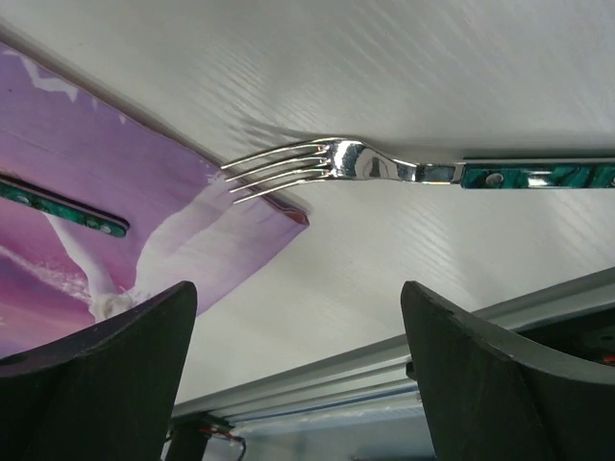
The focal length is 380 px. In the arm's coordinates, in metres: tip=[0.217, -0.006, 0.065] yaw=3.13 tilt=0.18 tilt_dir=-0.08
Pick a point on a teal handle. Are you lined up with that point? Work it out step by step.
Teal handle: pixel (479, 175)
Going straight down, the gripper lands at: (319, 193)
Error right in the image ≈ 0.064 m
Error up in the image ≈ 0.032 m
Image right, in the arm's axes = (cos(yaw), sin(yaw)) = (cos(3.13), sin(3.13)) = (-1.000, 0.012)
Image up, in the arm's axes = (-sin(yaw), cos(yaw)) = (-0.012, -1.000)
Move = error right × image right + error up × image up = 0.064 × (-1.000, 0.012) + 0.032 × (-0.012, -1.000) = (-0.064, -0.031) m
New position = tip + move = (0.217, -0.006) + (-0.064, -0.031) = (0.153, -0.037) m
Distance to move = √((-0.064)² + (-0.031)²) = 0.071 m
Lined up (within 0.02 m)? 0.071 ≥ 0.02, so no
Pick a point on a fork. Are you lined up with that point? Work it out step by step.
Fork: pixel (328, 158)
Going straight down, the gripper lands at: (319, 193)
Error right in the image ≈ 0.004 m
Error up in the image ≈ 0.023 m
Image right, in the arm's axes = (cos(yaw), sin(yaw)) = (cos(3.13), sin(3.13)) = (-1.000, 0.012)
Image up, in the arm's axes = (-sin(yaw), cos(yaw)) = (-0.012, -1.000)
Move = error right × image right + error up × image up = 0.004 × (-1.000, 0.012) + 0.023 × (-0.012, -1.000) = (-0.004, -0.023) m
New position = tip + move = (0.217, -0.006) + (-0.004, -0.023) = (0.213, -0.029) m
Distance to move = √((-0.004)² + (-0.023)²) = 0.023 m
Lined up (within 0.02 m)? 0.023 ≥ 0.02, so no
